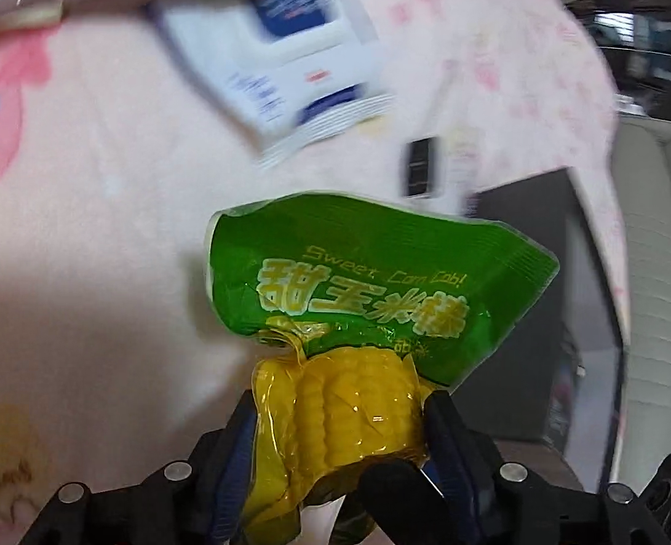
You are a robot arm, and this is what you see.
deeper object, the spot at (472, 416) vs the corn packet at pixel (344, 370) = spot at (472, 416)
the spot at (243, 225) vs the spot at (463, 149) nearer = spot at (243, 225)
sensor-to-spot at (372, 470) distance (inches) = 3.4
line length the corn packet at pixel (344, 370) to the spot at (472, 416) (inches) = 4.4
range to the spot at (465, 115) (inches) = 12.0
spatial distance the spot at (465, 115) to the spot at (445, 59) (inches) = 2.2
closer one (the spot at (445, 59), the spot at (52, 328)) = spot at (52, 328)
